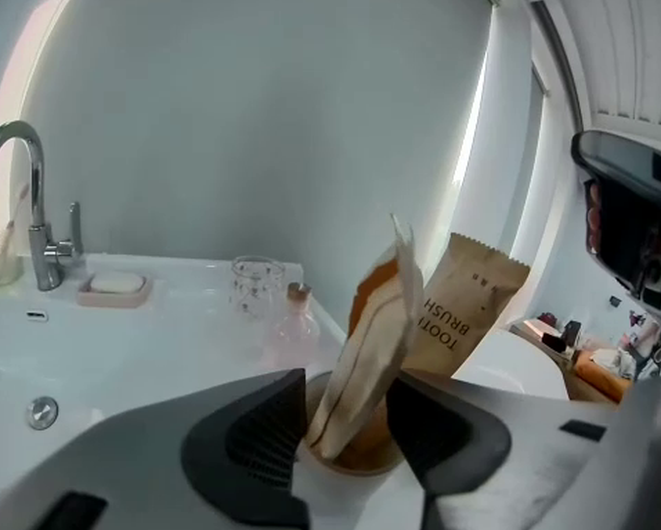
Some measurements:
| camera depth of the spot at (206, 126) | 43 centimeters |
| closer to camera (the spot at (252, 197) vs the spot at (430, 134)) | The spot at (252, 197) |
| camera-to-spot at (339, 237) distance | 71 centimeters |
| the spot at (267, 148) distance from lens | 52 centimeters |
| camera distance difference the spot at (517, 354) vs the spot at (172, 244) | 43 centimeters |
